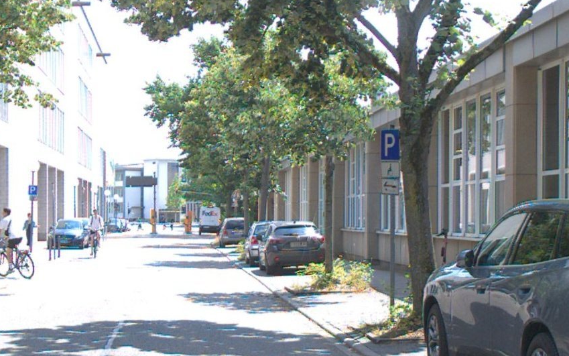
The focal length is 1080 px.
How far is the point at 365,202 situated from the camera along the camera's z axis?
1416 inches

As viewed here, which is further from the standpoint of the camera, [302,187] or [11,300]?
[302,187]

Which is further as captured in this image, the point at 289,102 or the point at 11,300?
the point at 289,102

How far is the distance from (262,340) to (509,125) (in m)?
8.64

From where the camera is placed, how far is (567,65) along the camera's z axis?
19.3 metres

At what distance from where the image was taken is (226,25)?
58.7 ft

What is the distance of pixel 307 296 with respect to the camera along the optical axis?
2236 cm

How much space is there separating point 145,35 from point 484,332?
33.7 feet

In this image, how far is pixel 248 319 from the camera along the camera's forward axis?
17402 millimetres

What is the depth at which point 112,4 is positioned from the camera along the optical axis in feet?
45.6

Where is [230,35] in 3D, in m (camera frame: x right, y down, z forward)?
(-0.95, -2.41, 19.26)

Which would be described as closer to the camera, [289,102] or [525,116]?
[525,116]

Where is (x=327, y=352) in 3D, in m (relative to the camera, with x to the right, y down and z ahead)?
(0.51, 1.99, 12.92)

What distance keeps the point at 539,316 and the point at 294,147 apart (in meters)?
17.9

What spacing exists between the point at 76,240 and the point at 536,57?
123ft

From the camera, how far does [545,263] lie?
8186 millimetres

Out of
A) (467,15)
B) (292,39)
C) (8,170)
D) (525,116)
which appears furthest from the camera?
(8,170)

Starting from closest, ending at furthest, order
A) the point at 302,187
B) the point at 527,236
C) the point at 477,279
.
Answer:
1. the point at 527,236
2. the point at 477,279
3. the point at 302,187

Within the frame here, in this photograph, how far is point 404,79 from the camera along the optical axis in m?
14.7

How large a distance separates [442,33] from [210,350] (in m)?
5.22

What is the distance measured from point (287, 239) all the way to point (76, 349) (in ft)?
60.0

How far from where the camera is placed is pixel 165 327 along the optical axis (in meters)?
15.6

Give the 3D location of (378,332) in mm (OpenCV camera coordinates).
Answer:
(1232, 1921, 14196)
